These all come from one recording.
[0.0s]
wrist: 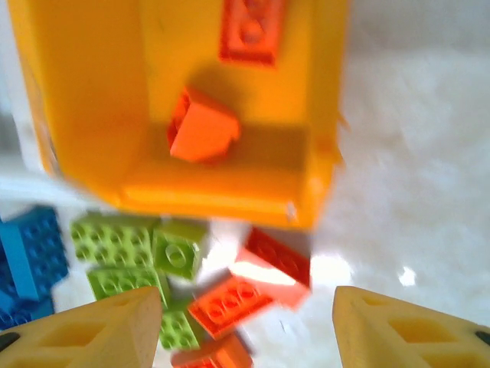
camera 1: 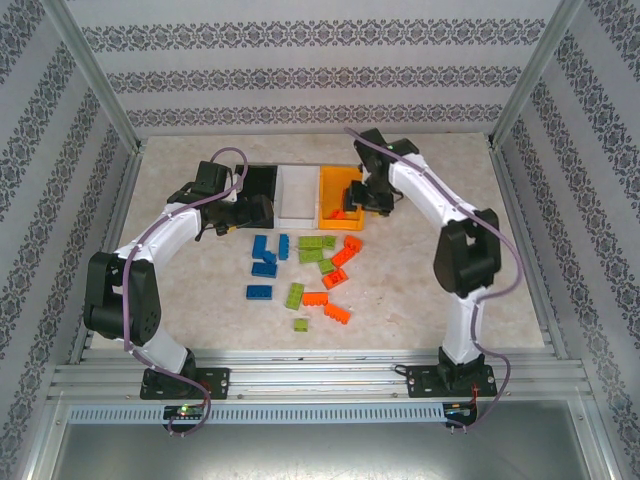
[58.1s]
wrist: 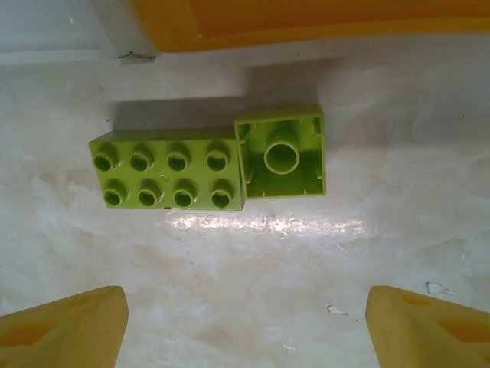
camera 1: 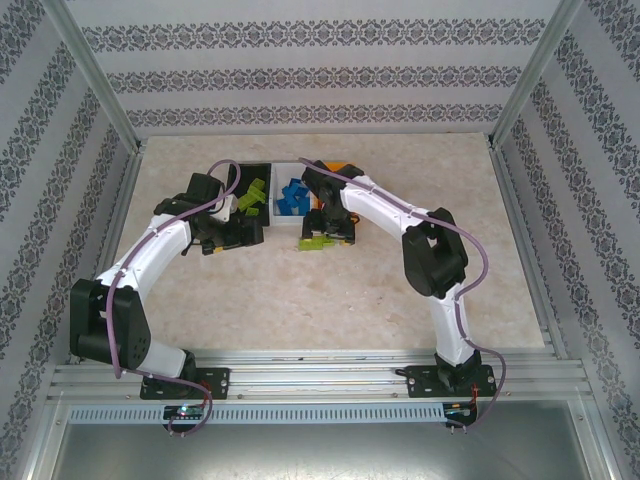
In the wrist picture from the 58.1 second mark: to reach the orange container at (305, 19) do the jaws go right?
Yes
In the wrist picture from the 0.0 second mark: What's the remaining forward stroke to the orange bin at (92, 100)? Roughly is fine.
Approx. 3 in
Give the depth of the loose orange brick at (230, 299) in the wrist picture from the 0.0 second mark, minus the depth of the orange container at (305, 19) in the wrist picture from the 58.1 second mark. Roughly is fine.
5 in
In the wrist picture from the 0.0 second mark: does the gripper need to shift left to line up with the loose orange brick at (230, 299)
Yes
